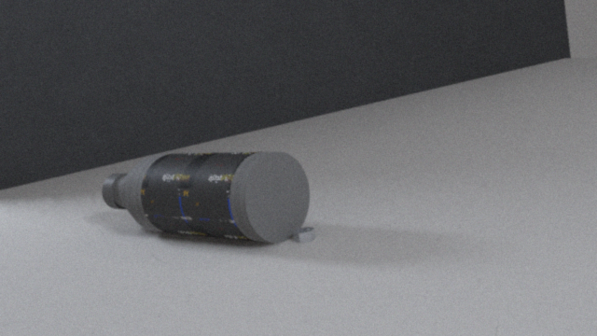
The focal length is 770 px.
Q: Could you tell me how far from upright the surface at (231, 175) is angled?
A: Roughly 44 deg.
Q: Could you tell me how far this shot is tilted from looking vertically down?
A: Roughly 79 deg.
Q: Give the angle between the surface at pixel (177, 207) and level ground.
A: Roughly 89 deg.
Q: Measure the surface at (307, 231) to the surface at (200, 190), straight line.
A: Roughly 7.9cm.
